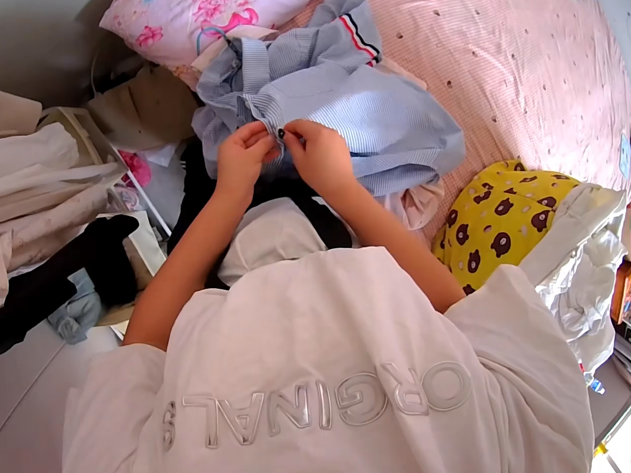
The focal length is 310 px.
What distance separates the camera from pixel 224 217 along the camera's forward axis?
0.35 m

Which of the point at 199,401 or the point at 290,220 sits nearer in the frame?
the point at 199,401

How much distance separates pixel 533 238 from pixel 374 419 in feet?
1.48

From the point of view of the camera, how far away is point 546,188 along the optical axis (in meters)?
0.48

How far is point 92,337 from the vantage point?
692mm

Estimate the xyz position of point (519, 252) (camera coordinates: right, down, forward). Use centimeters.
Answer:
(35.3, 1.8, 45.3)

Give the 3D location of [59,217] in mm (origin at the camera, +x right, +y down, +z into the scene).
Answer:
(-399, -41, 373)

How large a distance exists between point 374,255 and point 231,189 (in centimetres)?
18.8

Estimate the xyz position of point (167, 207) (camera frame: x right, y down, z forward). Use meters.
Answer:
(-0.551, -0.119, 1.082)

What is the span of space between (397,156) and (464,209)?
0.26 m

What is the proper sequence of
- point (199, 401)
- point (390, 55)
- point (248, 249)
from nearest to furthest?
point (199, 401)
point (248, 249)
point (390, 55)

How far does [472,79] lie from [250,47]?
56.4 centimetres

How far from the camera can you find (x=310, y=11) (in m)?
0.56

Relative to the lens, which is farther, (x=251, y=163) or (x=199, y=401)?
(x=251, y=163)

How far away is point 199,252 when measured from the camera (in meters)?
0.33

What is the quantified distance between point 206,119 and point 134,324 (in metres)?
0.43

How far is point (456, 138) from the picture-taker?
0.52 metres

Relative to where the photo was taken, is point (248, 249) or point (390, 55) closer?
point (248, 249)

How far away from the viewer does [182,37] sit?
45.4cm

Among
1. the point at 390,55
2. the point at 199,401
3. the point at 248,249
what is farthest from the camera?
the point at 390,55

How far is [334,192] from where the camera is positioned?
1.132 feet

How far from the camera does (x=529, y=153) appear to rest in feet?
2.50

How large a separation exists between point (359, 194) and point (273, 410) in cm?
24.8
